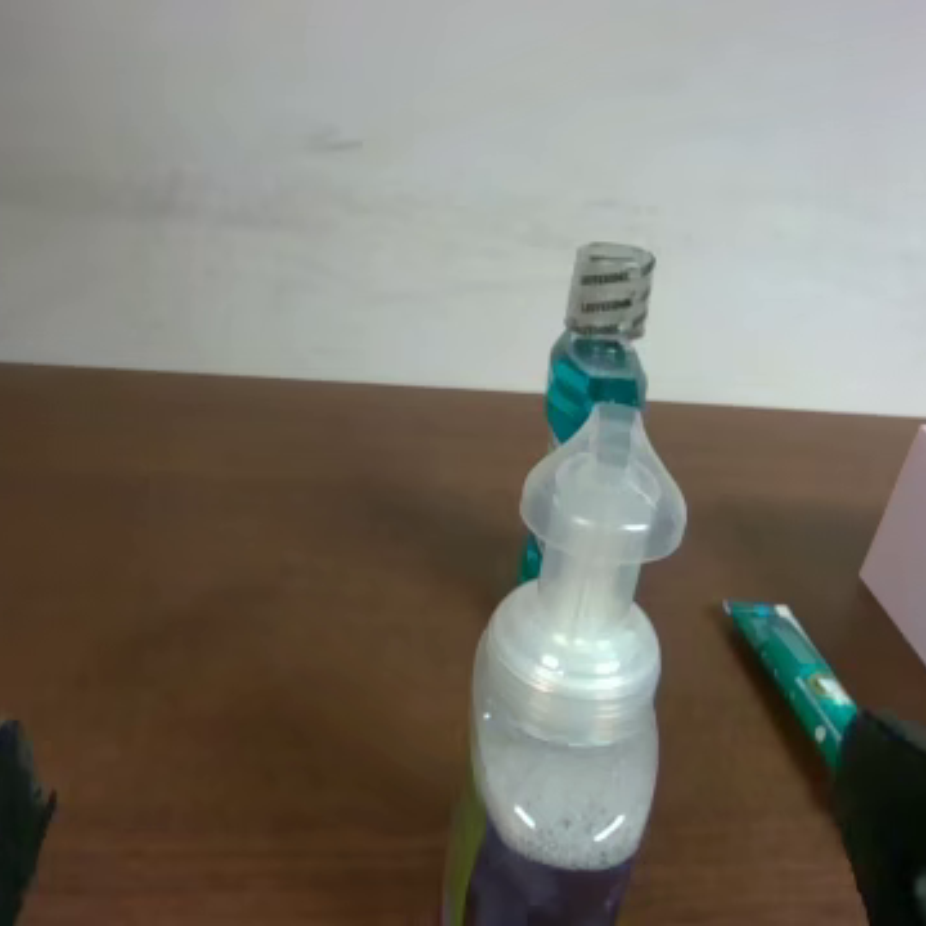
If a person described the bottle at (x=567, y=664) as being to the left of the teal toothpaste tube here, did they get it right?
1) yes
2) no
1
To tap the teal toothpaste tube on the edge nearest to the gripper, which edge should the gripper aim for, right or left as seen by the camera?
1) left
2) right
1
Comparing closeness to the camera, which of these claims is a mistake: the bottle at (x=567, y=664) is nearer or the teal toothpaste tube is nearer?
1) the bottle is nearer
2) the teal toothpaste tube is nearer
2
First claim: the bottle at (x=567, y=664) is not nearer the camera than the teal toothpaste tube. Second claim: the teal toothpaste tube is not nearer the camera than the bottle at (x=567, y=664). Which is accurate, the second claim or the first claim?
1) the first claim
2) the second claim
2
